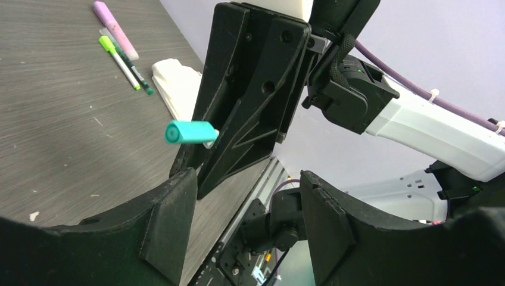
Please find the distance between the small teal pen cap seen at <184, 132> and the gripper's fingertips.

4.4 cm

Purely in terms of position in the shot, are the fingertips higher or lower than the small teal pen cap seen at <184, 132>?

lower

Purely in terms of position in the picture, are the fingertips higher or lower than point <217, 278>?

higher

